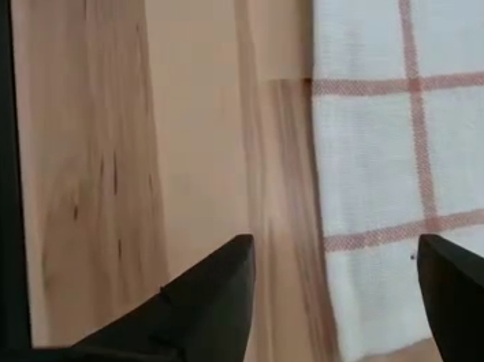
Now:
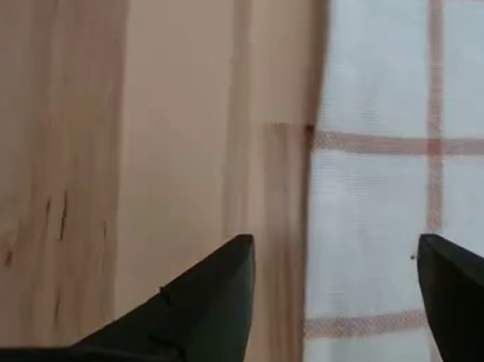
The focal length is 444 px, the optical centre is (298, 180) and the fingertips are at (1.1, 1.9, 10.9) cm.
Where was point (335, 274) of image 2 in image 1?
[344, 197]
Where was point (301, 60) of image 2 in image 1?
[293, 25]
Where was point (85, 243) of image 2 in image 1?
[135, 197]
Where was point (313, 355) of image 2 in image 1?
[334, 266]
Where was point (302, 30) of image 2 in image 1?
out of view
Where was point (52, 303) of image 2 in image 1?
[116, 246]
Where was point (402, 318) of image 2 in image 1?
[405, 229]
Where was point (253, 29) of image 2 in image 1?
[250, 5]
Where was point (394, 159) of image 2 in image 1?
[381, 98]
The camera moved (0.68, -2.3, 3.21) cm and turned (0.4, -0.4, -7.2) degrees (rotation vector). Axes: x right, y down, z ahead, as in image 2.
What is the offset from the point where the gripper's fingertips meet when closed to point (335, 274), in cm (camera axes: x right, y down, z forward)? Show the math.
Same point in image 1: (344, 197)
Lens distortion: small
Without the rotation = (344, 197) rotated by (-0.4, 0.4, 7.2) degrees = (344, 206)
Disparity in y = 206 − 274 = -68 px
Pixels from centre = 206 − 180 = 26 px
Depth = (focal length × move down − pixels from centre × move ahead) / disparity = (444 × (-2.3) − 26 × 3.21) / (-68) = (-1021.2 − 83.46) / (-68) = -1104.66 / (-68) = 16.2 cm
Right of the camera = (x − centre x) × depth / focal length = (335 − 298) × 16.2 / 444 = 1.3 cm
Down from the camera = (y − centre y) × depth / focal length = (274 − 180) × 16.2 / 444 = 3.4 cm
From the fingertips = (right, down, depth) − fingertips = (1.3, 3.4, 16.2) − (1.1, 1.9, 10.9) = (0.2, 1.5, 5.3) cm
Would closing now pinch that exact spot? no
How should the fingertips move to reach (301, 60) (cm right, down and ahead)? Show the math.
Same point in image 1: (293, 25)
Lens distortion: small
Without the rotation = (293, 25) rotated by (-0.4, 0.4, 7.2) degrees = (315, 29)
Disparity in y = 29 − 60 = -31 px
Pixels from centre = 29 − 180 = -151 px
Depth = (focal length × move down − pixels from centre × move ahead) / disparity = (444 × (-2.3) − (-151) × 3.21) / (-31) = (-1021.2 − (-484.71)) / (-31) = -536.49 / (-31) = 17.3 cm
Right of the camera = (x − centre x) × depth / focal length = (301 − 298) × 17.3 / 444 = 0.1 cm
Down from the camera = (y − centre y) × depth / focal length = (60 − 180) × 17.3 / 444 = -4.7 cm
From the fingertips = (right, down, depth) − fingertips = (0.1, -4.7, 17.3) − (1.1, 1.9, 10.9) = (-1.0, -6.6, 6.4) cm
Would closing now pinch that exact spot? no
